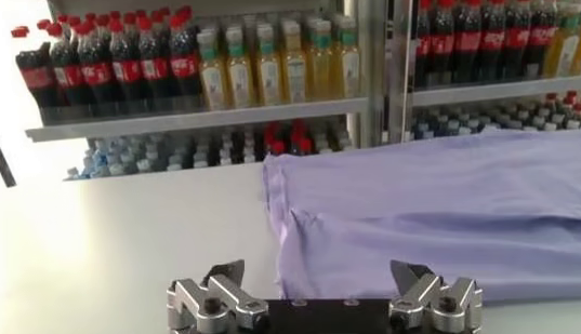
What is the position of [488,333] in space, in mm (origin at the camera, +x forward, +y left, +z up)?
(215, -125, -105)

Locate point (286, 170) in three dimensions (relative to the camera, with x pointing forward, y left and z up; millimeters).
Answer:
(439, 5, -4)

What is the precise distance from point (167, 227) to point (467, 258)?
270mm

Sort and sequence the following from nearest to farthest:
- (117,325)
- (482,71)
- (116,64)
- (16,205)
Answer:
(117,325)
(16,205)
(116,64)
(482,71)

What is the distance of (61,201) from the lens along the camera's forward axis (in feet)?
1.331

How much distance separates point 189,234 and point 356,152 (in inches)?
9.59

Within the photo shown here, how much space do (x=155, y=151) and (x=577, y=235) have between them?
1047mm

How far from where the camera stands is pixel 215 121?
3.120ft

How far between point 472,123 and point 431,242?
0.958 meters

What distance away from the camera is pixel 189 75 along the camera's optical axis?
92.4cm

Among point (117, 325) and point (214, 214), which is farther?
point (214, 214)

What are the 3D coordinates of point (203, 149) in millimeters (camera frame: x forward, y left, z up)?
(1122, 271, 53)

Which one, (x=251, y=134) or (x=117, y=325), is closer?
(x=117, y=325)

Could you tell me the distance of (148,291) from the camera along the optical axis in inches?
10.62

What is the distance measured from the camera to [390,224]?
0.327 metres

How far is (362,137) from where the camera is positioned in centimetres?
107.4

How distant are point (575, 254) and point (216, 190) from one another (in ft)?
1.113

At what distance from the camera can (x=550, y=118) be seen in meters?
1.159

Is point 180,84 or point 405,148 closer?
point 405,148

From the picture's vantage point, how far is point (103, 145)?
1.220 metres

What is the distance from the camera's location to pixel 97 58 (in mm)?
885

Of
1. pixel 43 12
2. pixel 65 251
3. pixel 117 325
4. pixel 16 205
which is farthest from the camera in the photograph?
pixel 43 12

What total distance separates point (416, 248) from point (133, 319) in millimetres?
224
